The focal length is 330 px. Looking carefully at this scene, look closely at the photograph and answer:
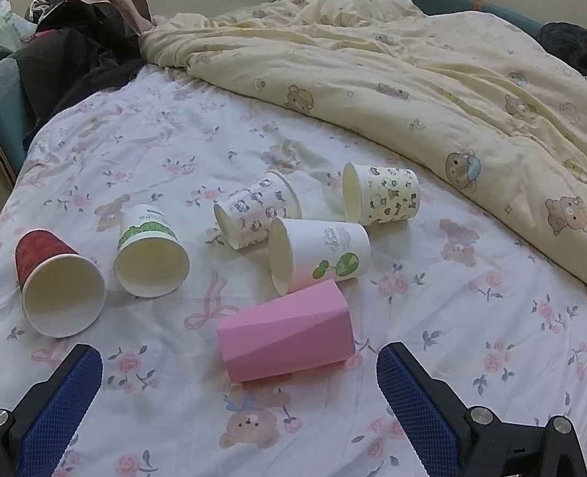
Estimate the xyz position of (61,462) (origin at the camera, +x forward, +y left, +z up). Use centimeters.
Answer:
(17.2, 17.7, -18.1)

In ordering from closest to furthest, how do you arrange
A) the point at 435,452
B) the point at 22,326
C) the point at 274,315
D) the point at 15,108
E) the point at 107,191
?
the point at 435,452
the point at 274,315
the point at 22,326
the point at 107,191
the point at 15,108

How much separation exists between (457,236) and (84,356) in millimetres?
363

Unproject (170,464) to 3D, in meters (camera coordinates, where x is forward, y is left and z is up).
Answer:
(0.191, 0.084, -0.166)

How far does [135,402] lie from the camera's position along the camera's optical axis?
228mm

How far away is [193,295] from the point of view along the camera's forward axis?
12.09 inches

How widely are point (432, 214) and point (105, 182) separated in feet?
1.463

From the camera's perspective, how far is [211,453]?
19.9cm

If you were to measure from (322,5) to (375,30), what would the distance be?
40.1cm

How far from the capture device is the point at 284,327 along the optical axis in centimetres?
22.8

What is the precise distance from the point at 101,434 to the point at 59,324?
0.116m

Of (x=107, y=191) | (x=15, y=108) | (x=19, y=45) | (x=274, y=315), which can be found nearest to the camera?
(x=274, y=315)

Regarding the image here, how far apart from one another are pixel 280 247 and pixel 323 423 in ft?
0.502

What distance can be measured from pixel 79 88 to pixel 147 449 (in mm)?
938

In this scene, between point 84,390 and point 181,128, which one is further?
point 181,128

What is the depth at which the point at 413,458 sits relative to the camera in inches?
7.62

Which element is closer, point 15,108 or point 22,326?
point 22,326

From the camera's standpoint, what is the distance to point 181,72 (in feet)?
2.492

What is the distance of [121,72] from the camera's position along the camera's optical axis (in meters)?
0.786

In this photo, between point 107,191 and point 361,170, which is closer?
point 361,170

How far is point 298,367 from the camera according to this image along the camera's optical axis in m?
0.233

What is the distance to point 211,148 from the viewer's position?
1.604 ft

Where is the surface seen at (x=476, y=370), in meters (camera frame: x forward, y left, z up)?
(0.236, -0.160, -0.107)
